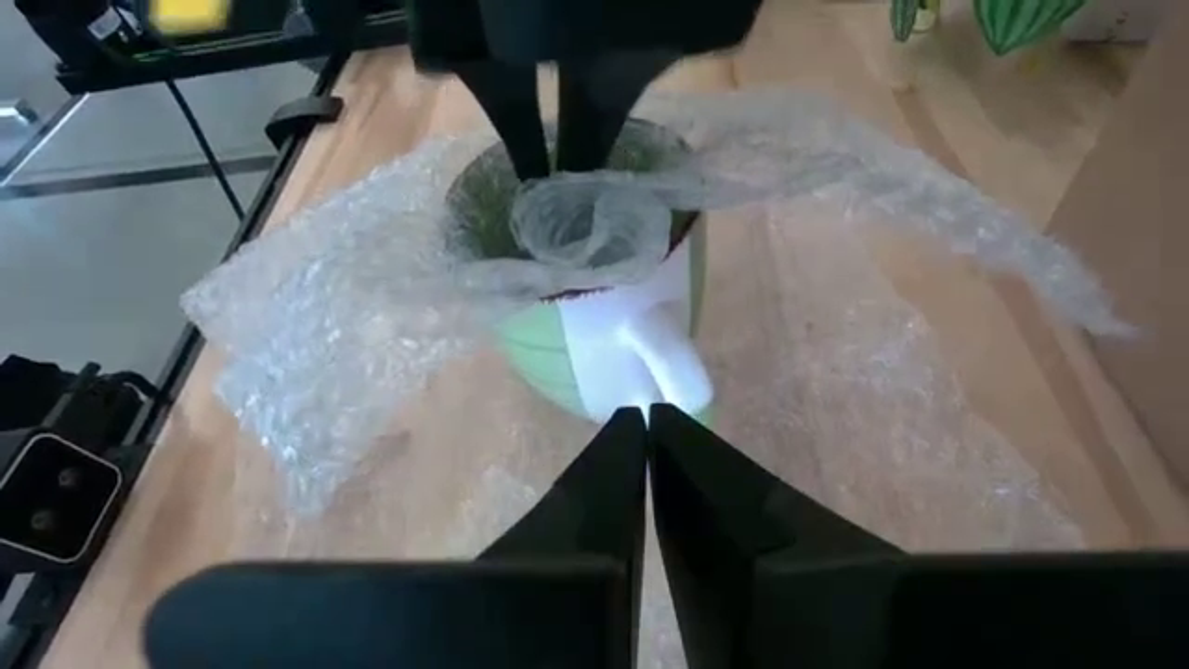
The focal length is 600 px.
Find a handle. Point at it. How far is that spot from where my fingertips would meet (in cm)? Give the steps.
Where the fingertips would meet: at (649, 438), depth ≈ 10.9 cm
Handle: at (651, 333), depth ≈ 17.5 cm
Forward = object depth − fingertip depth = 17.5 − 10.9 = 6.6 cm
Right of the fingertips ≈ 0.7 cm
Down from the fingertips ≈ -1.9 cm
Straight-line distance = √(forward² + right² + down²) = √(6.6² + 0.7² + (-1.9)²) = 6.9 cm
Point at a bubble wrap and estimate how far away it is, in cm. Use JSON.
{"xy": [361, 296], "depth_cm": 18.7}
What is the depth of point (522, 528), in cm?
6.3
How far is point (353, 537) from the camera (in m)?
0.245
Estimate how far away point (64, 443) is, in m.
0.249
